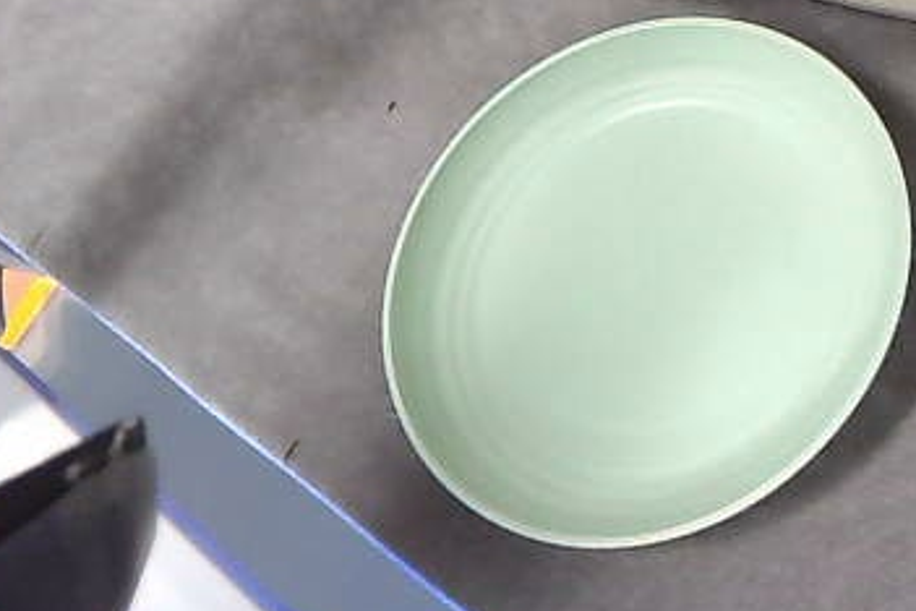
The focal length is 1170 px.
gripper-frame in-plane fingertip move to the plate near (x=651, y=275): 3.0 cm to the right, 10.0 cm down.
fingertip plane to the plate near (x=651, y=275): 27.6 cm.
